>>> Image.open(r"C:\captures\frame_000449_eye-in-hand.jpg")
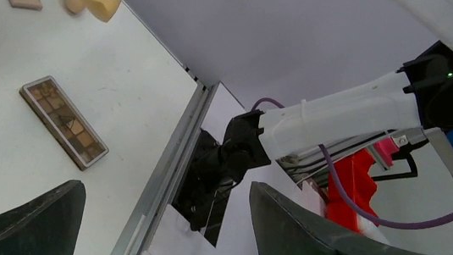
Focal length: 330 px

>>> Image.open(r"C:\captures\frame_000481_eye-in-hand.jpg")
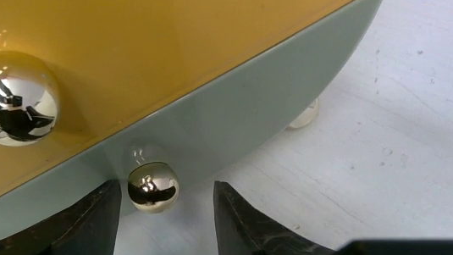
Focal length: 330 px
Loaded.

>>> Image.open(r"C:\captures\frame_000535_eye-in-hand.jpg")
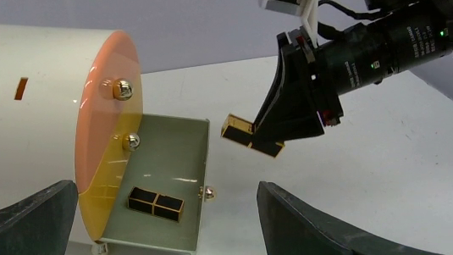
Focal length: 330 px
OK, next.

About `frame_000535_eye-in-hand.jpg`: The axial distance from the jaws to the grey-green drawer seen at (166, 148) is 231 millimetres.
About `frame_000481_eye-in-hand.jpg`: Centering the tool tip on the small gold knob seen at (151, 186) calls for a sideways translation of 5 millimetres left.
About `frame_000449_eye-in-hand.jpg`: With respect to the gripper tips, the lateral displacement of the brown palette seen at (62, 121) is 146 millimetres left.
